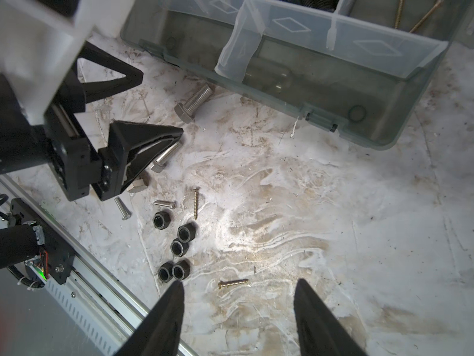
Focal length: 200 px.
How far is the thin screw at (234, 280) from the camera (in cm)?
26.0
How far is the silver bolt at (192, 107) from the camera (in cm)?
23.8
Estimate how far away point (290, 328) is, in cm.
22.6
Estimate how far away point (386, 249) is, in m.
0.190
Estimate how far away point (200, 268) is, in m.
0.266
